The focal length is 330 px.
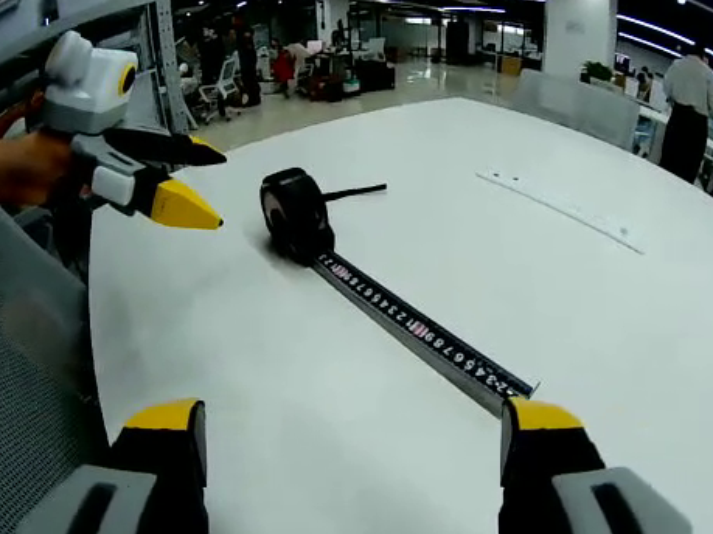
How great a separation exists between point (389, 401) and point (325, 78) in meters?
4.913

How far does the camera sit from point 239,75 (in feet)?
13.179

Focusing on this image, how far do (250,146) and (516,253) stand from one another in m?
0.574

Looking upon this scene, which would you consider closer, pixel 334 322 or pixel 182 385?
pixel 182 385

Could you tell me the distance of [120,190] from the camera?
0.161 m

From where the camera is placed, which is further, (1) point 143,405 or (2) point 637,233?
(2) point 637,233

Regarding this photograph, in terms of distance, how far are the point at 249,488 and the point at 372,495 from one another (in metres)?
0.076

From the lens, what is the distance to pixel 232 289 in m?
0.308

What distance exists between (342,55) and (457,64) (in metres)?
2.284

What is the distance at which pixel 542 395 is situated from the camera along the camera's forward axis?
0.669 ft

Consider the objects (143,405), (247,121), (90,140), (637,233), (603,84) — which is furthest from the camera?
(247,121)

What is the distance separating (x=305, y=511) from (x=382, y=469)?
0.180ft

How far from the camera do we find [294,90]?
14.942ft

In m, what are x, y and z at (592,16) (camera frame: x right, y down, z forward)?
(3.820, -3.953, 3.031)

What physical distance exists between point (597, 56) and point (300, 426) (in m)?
5.998

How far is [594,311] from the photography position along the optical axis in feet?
0.849

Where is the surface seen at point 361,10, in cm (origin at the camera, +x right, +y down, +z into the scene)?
(8.4, -476.1, 474.5)

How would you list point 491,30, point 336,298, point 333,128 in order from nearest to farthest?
point 336,298 < point 333,128 < point 491,30

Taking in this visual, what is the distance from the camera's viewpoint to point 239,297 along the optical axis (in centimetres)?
30.0

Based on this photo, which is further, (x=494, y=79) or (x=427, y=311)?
(x=494, y=79)

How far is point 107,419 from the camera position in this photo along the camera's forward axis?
0.188 meters

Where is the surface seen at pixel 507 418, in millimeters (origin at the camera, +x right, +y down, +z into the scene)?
(45, 46, 83)

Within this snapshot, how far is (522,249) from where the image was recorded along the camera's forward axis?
0.340m
